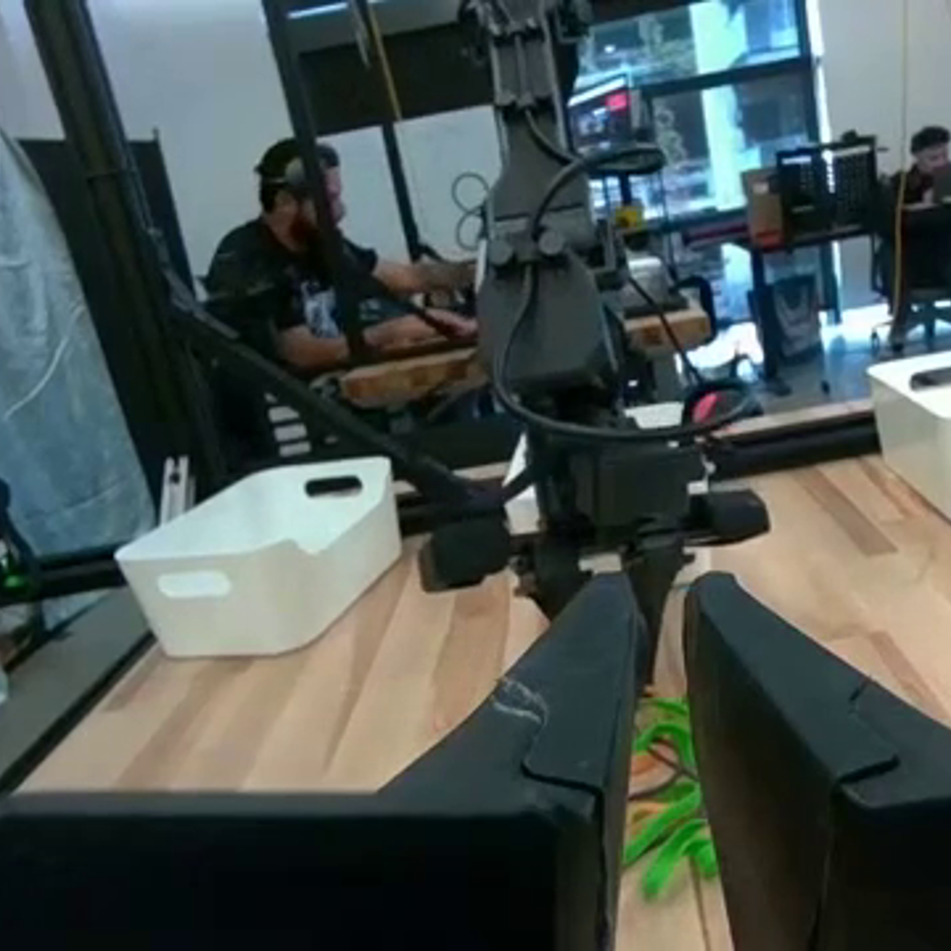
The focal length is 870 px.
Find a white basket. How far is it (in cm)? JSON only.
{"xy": [257, 566], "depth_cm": 56.7}
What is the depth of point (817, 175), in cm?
346.9
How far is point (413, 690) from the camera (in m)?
0.509
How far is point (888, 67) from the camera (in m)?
3.780
